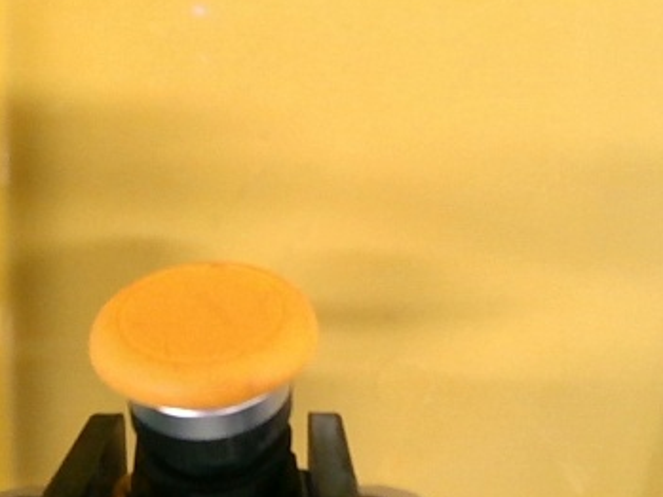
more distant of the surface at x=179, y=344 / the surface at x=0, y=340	The surface at x=0, y=340
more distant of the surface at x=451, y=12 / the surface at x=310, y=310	The surface at x=451, y=12
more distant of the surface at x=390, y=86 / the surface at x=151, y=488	The surface at x=390, y=86
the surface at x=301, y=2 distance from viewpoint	0.17 meters
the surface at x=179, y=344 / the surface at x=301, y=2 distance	0.09 meters
